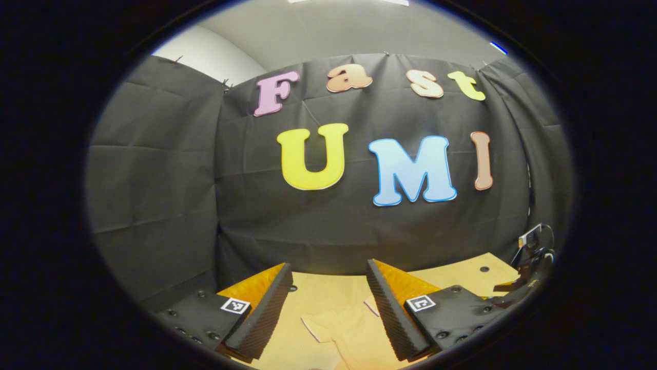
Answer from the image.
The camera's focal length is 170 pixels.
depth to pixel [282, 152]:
837 mm
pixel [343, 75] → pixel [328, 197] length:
963 mm
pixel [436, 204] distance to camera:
627 mm
